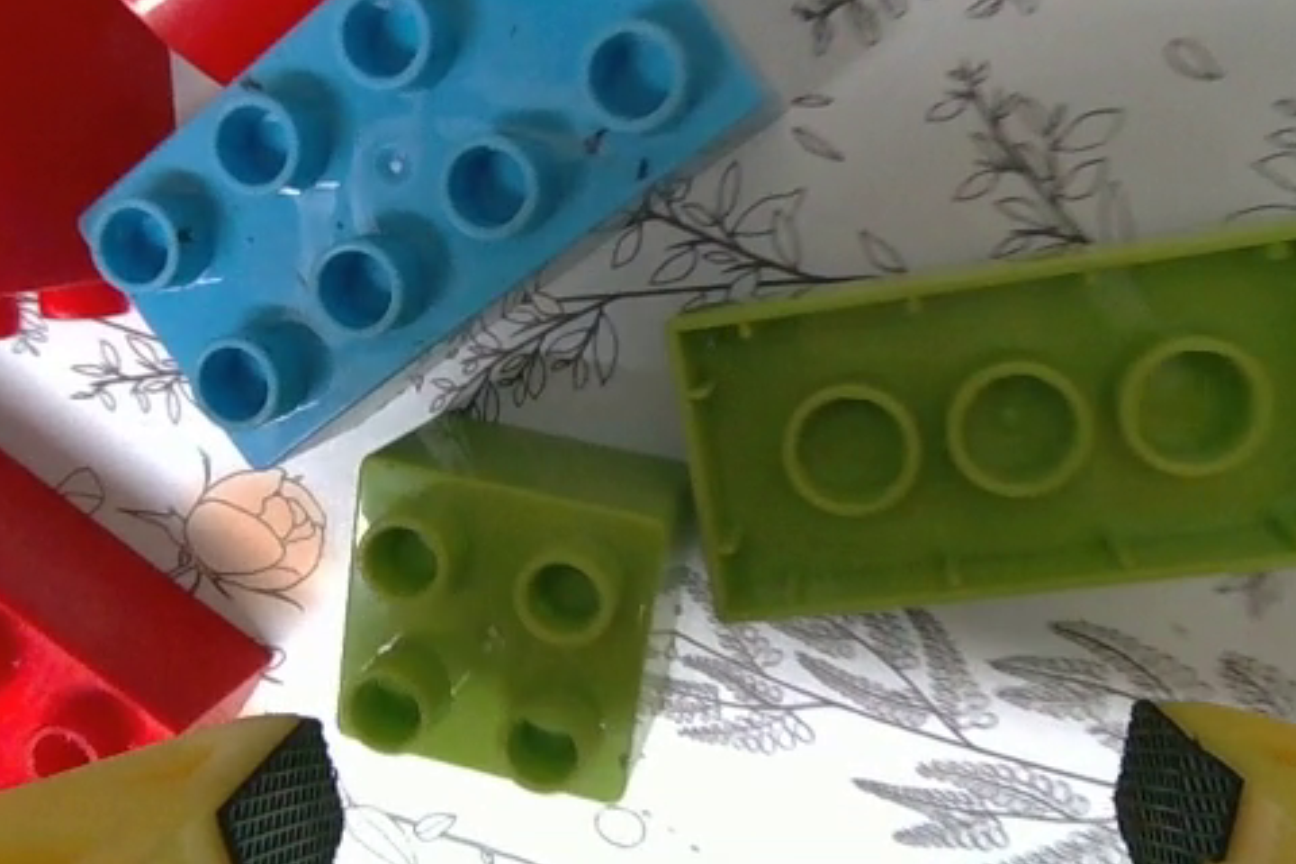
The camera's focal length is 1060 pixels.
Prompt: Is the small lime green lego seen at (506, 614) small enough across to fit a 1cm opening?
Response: no

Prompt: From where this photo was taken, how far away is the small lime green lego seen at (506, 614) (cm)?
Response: 10.3cm

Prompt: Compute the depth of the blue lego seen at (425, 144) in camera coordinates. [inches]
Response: 3.8in

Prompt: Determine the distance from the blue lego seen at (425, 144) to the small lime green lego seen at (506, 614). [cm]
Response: 4.6cm

